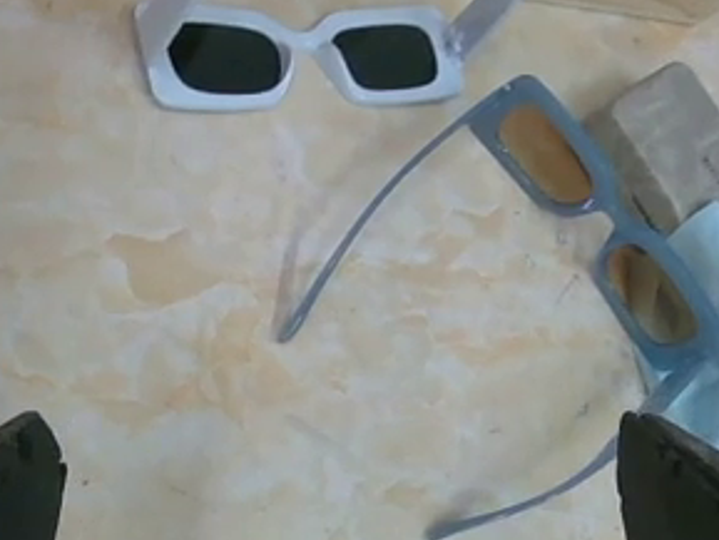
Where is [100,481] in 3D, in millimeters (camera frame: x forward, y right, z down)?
(317, -86, 70)

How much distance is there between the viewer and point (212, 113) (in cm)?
38.1

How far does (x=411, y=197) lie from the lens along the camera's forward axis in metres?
0.41

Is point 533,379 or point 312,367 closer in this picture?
point 312,367

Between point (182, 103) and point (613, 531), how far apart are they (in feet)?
0.81

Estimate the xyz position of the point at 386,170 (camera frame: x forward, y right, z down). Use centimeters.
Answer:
(41.3, 1.1, -4.2)

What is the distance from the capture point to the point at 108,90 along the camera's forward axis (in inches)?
14.38

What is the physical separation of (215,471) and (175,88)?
0.14 meters

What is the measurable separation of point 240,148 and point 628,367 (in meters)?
0.20

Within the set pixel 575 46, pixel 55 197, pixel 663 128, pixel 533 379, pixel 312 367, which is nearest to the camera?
pixel 55 197

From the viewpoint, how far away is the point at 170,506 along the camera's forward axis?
32.5cm

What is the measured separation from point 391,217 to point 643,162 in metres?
0.12

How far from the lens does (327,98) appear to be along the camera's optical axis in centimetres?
41.0

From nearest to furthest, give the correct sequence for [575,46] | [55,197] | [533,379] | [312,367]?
[55,197] → [312,367] → [533,379] → [575,46]

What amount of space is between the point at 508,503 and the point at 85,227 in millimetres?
195

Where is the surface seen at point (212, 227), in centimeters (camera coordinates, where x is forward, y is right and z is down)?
(36.6, -5.5, -1.6)

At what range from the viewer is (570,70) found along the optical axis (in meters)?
0.48

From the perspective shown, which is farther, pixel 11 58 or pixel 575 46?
pixel 575 46

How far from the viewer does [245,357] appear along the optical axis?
1.165 feet

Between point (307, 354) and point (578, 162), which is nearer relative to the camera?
point (307, 354)

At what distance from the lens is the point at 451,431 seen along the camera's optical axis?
0.39 meters

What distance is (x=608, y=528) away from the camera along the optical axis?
1.325 feet

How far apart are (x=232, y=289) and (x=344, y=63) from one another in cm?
11.4
